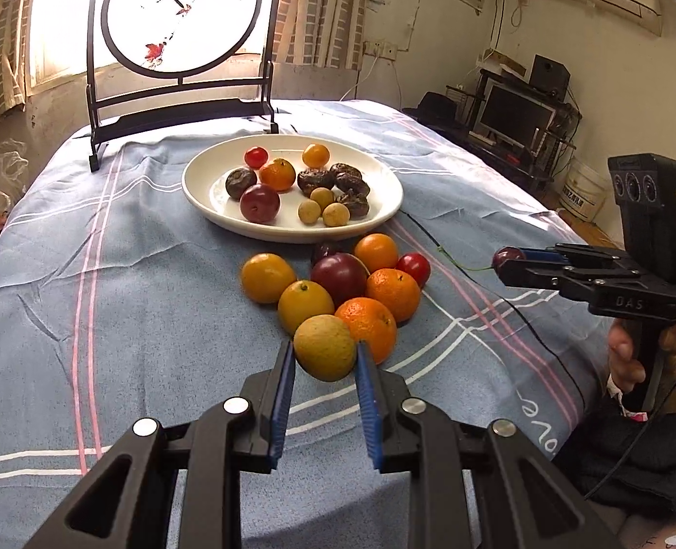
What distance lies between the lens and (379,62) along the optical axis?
121.0 cm

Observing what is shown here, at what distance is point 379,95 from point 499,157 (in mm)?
678

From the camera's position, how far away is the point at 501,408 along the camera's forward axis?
0.162 metres

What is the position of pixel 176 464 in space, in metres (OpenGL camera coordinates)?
(-0.043, -0.052, -0.060)

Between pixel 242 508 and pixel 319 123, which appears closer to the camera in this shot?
pixel 242 508

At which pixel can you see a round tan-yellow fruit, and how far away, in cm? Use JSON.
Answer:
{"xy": [325, 348], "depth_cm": 10.9}

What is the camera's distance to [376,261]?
24.5cm

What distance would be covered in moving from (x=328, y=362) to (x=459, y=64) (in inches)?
74.80

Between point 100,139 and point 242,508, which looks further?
point 100,139

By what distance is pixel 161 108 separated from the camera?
41.9cm

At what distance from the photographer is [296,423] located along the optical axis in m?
0.160

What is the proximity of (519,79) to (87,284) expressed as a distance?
1.841m

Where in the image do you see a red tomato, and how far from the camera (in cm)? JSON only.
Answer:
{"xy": [342, 285], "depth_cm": 20.9}

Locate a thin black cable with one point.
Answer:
(523, 319)

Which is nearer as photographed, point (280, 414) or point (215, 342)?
point (280, 414)

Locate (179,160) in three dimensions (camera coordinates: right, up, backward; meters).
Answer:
(-0.242, 0.177, -0.392)

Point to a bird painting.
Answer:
[181,20]

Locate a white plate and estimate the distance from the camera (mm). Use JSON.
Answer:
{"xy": [210, 195], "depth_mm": 309}

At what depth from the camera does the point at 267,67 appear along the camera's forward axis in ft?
1.543

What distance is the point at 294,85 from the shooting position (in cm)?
112.6

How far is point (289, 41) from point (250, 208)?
1025 mm

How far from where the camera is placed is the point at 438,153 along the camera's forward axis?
571 millimetres
